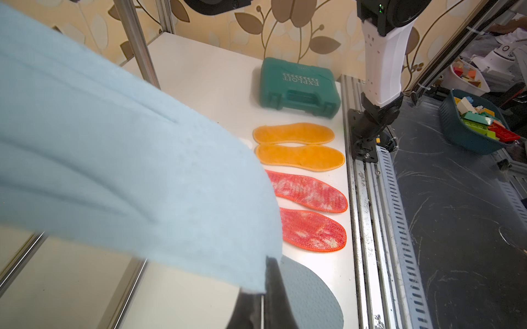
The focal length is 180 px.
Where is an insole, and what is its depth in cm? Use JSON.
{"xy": [304, 190], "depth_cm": 41.8}
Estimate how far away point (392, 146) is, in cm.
54.7
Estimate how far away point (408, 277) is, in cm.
35.4
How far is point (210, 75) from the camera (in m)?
0.601
